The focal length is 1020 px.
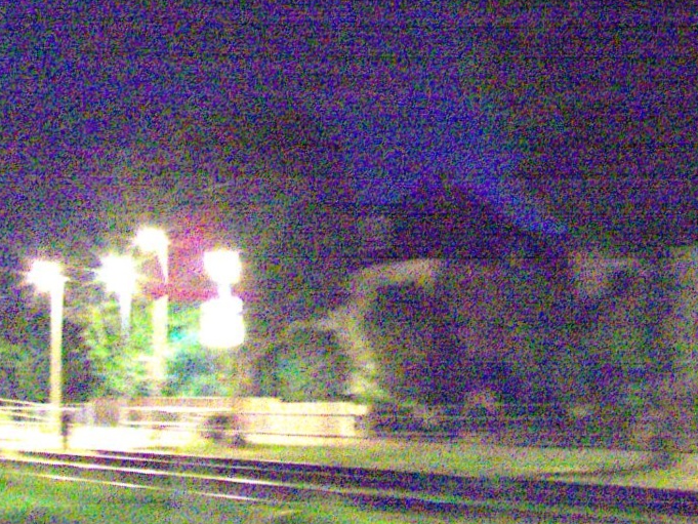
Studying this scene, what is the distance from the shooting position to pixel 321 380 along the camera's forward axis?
36.8m

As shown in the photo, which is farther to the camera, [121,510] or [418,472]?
[418,472]

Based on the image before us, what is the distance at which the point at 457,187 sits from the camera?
153 ft

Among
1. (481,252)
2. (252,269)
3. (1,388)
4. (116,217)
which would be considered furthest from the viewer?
(1,388)

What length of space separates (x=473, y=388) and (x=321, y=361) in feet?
19.3

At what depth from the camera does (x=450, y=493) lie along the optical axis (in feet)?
48.9

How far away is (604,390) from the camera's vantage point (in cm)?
2547

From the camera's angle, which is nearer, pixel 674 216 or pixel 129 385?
pixel 674 216

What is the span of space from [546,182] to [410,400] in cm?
1544

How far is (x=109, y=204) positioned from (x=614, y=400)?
20.7m

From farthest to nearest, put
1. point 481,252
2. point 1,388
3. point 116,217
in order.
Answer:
point 1,388
point 481,252
point 116,217

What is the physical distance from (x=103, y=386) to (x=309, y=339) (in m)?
12.1

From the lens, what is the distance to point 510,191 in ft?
62.3

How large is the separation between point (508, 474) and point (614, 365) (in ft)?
27.3

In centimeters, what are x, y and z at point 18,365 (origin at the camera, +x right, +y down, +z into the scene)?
(-1456, 465, 4934)

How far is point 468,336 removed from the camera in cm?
4167

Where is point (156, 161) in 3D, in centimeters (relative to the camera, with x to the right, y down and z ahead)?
(-655, -336, 3829)

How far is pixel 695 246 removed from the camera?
56.2ft

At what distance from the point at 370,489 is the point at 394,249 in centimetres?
2841

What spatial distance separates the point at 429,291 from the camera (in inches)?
1354

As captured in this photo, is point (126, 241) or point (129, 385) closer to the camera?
point (126, 241)

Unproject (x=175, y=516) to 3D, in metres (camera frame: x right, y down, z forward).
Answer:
(-1.72, 2.51, 10.65)

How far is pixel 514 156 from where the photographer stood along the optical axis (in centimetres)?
1995
